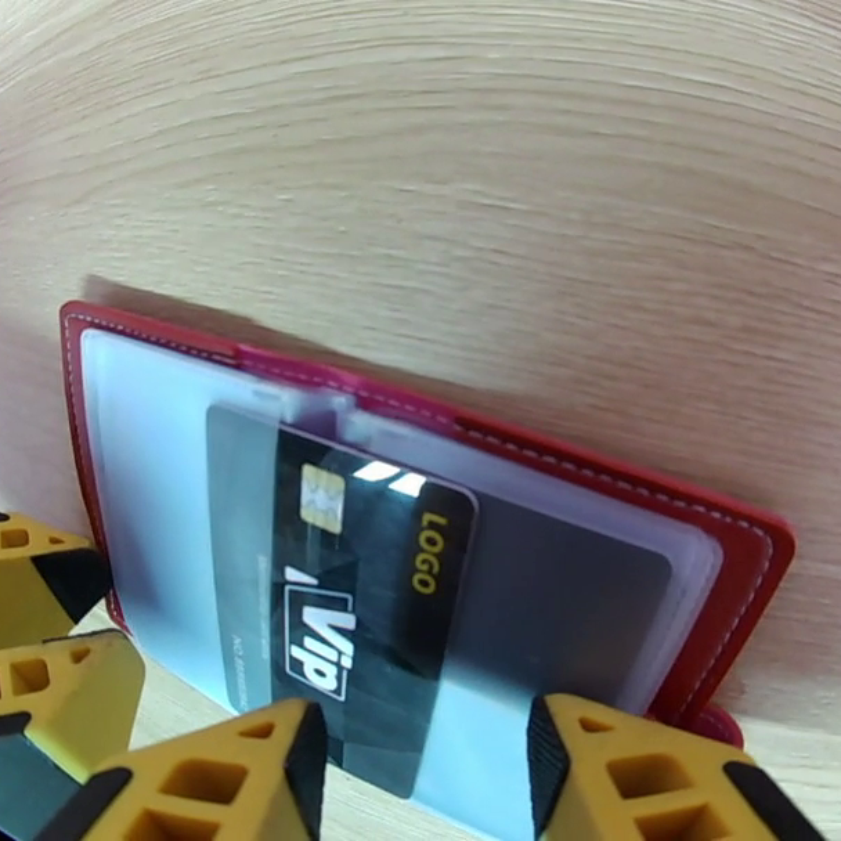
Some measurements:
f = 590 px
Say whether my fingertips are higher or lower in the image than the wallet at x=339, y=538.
Lower

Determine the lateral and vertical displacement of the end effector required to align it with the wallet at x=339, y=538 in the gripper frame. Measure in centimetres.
Left 1.6 cm, up 2.3 cm

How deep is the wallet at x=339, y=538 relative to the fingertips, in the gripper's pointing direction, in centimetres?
2.3 cm

